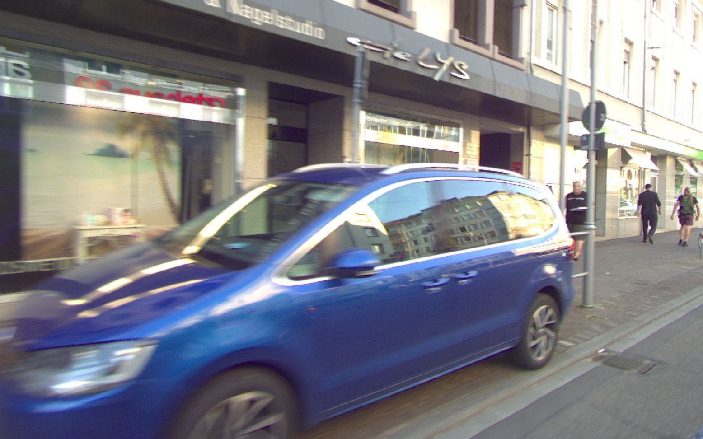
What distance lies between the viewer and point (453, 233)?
3.11m

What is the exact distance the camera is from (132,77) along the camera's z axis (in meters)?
6.01

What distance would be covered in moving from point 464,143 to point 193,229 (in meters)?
7.51

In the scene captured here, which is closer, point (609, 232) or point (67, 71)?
point (67, 71)

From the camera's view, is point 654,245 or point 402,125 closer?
point 402,125

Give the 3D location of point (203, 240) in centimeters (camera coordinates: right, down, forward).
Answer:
(-99, 13, 303)

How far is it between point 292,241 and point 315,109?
4.60 m

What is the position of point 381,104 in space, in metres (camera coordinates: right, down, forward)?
(0.61, -2.26, 9.10)

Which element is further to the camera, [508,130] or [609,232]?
[609,232]

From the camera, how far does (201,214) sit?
3.57 metres

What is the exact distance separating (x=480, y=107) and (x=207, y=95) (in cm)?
571

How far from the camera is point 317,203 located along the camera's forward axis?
2649mm

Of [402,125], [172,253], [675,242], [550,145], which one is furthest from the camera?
[675,242]

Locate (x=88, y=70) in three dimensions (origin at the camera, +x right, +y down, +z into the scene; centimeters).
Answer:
(-327, -179, 557)

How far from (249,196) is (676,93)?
2227 cm

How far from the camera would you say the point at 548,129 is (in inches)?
472

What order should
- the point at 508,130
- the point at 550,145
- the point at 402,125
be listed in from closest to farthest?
the point at 402,125
the point at 508,130
the point at 550,145

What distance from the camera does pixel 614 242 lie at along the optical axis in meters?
13.7

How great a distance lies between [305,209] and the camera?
8.88ft

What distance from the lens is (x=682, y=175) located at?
20771 millimetres

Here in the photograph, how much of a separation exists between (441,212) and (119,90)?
488 cm

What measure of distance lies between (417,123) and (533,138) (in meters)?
3.94

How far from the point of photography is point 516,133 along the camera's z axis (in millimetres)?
11581
